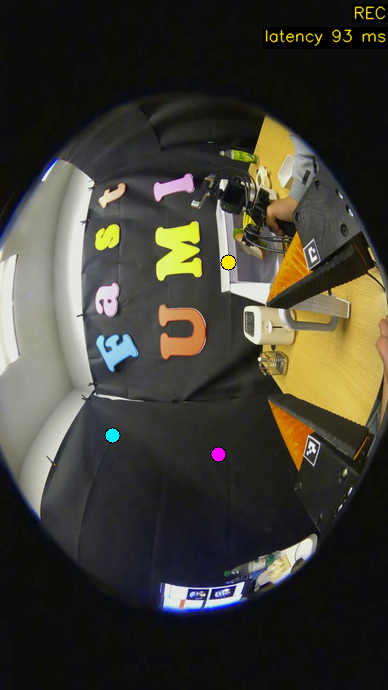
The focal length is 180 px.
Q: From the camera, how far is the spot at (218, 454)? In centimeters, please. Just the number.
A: 66.7
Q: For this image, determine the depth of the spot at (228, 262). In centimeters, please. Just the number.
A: 43.6
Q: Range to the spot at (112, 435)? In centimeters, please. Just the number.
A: 75.1
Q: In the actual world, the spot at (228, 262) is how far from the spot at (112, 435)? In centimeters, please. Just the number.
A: 101.0
